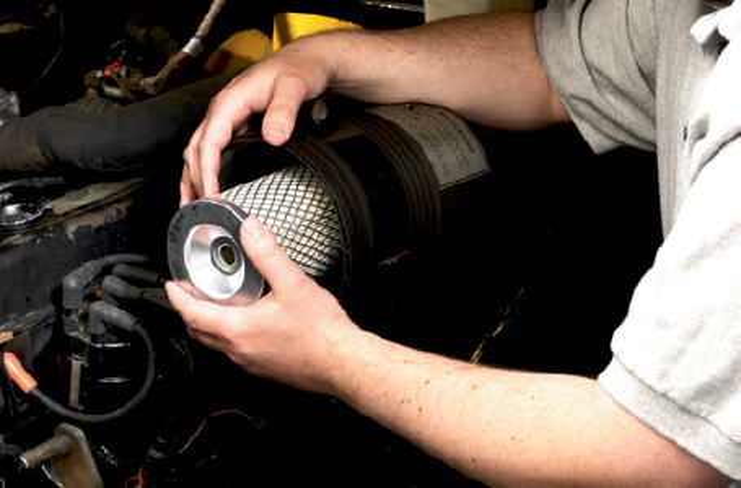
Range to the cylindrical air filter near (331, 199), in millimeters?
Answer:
1032 millimeters
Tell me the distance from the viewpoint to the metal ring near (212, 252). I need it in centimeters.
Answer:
102.8 centimeters
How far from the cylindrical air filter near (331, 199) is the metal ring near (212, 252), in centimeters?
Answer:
11.8 centimeters
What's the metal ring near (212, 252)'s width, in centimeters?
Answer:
10.0 centimeters
